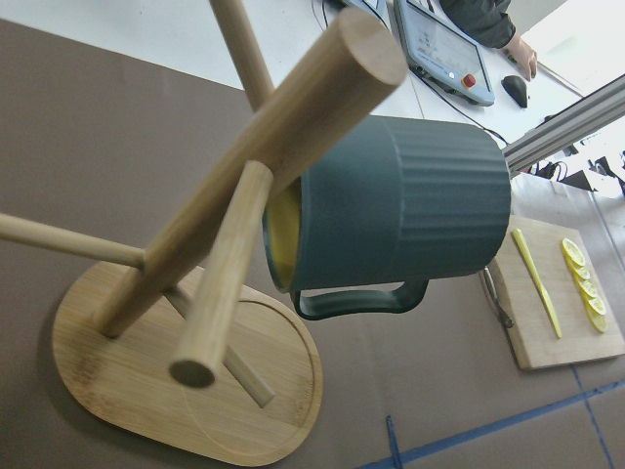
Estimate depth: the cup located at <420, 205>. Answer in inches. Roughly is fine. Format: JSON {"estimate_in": 7}
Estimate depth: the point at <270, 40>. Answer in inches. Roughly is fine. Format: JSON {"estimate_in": 29}
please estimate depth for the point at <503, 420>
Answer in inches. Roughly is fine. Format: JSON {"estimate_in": 21}
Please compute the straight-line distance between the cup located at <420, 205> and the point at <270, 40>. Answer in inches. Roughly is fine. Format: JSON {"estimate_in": 26}
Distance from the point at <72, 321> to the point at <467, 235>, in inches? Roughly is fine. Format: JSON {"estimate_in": 10}
